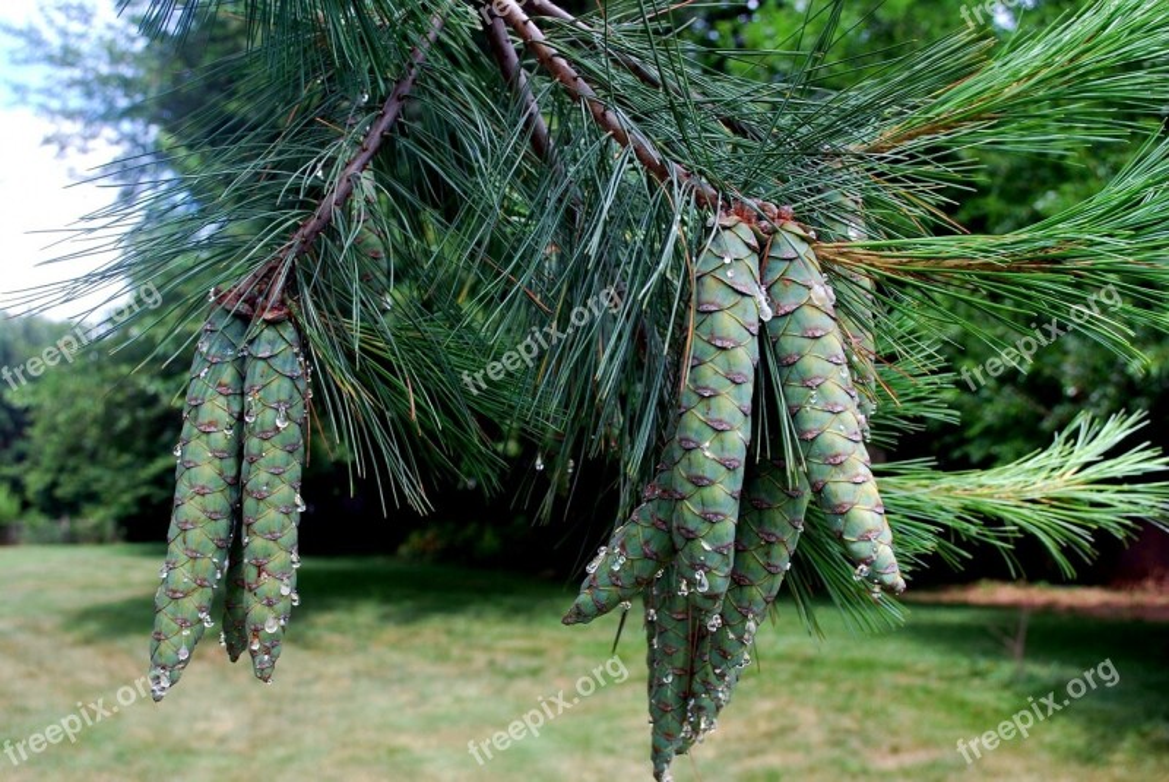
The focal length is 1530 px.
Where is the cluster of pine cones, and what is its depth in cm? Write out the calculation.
Pixel: (235, 497)
Opposite edges: (160, 699), (259, 322)
Size in pixels = √((259 - 160)² + (699 - 322)²) = 390 px
Physical size ≈ 14.8 cm
Distance = focal length × physical size / size in pixels = 1530 × 14.8 / 390 = 58.1 cm
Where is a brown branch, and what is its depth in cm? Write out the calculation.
Pixel: (322, 217)
Opposite edges: (249, 313), (442, 18)
Size in pixels = √((442 - 249)² + (313 - 18)²) = 353 px
Physical size ≈ 14.9 cm
Distance = focal length × physical size / size in pixels = 1530 × 14.9 / 353 = 64.6 cm
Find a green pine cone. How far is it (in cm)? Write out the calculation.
Pixel: (718, 414)
Opposite edges: (700, 619), (732, 218)
Size in pixels = √((732 - 700)² + (619 - 218)²) = 402 px
Physical size ≈ 13.5 cm
Distance = focal length × physical size / size in pixels = 1530 × 13.5 / 402 = 51.4 cm
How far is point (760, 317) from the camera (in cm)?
53.3
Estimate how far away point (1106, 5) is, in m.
0.60
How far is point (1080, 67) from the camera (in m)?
0.60
